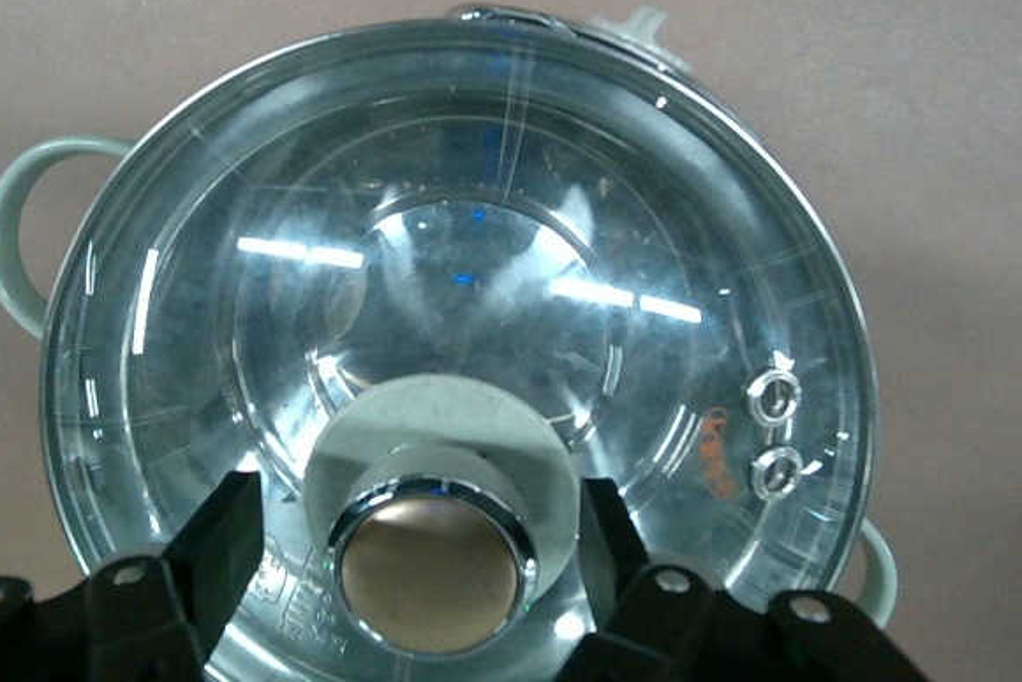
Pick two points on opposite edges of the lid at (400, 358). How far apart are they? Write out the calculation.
Real span: about 22.9 cm
Endpoints: (44, 397), (857, 309)
Apparent span = sqrt((857 - 44)^2 + (397 - 309)^2) = 818 px
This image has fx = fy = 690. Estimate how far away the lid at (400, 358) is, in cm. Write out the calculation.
Distance = focal length * real span / apparent span = 690 * 22.9 / 818 = 19.3 cm
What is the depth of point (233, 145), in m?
0.186
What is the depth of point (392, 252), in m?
0.202
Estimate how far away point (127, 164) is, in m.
0.182
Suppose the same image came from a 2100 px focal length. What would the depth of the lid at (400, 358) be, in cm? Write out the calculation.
Distance = focal length * real span / apparent span = 2100 * 22.9 / 818 = 58.8 cm
